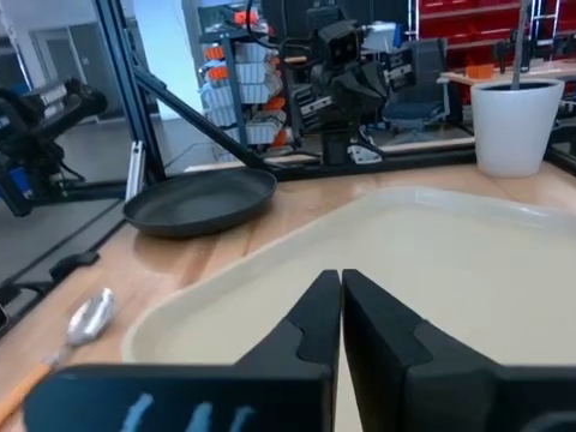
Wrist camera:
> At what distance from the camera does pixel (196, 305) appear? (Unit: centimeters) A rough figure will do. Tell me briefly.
The camera sees pixel (196, 305) at a depth of 37 cm.
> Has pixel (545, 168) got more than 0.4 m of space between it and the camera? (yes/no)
Yes
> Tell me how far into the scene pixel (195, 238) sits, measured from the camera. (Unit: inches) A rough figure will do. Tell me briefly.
The z-distance from the camera to pixel (195, 238) is 22 in.
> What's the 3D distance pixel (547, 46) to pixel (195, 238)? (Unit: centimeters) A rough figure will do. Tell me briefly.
distance from pixel (547, 46) to pixel (195, 238) is roughly 292 cm
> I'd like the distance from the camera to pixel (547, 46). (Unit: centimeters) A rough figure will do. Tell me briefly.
Pixel (547, 46) has a depth from the camera of 248 cm.
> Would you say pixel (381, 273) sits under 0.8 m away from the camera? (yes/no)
Yes
